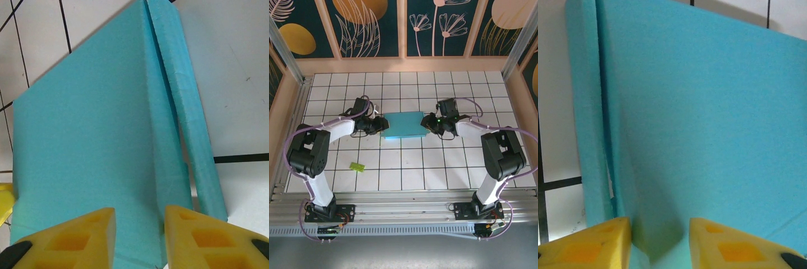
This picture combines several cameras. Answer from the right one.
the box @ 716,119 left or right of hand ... right
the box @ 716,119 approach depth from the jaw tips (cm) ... 5.1
